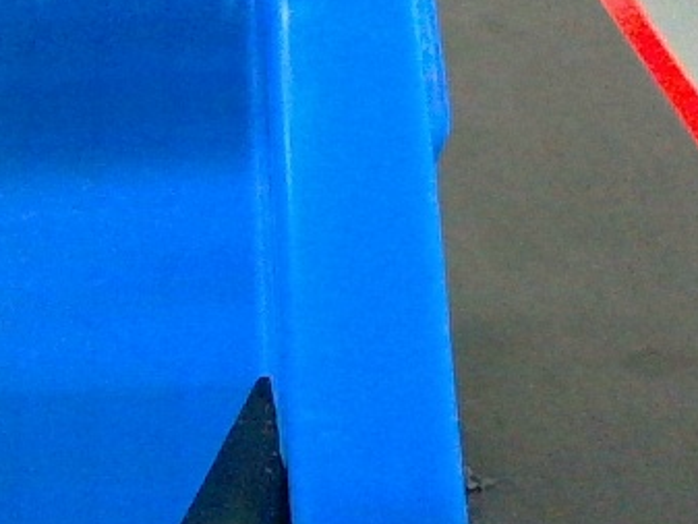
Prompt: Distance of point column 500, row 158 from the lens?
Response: Roughly 533 millimeters.

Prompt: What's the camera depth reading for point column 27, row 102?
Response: About 239 millimeters.

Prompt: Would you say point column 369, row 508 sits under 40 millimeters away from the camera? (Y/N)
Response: N

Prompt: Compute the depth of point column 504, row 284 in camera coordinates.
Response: 460 millimeters from the camera.

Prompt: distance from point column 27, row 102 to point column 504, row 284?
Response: My estimate is 290 millimeters.

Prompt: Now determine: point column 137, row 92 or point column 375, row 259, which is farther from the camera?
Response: point column 137, row 92

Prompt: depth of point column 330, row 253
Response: About 78 millimeters from the camera.

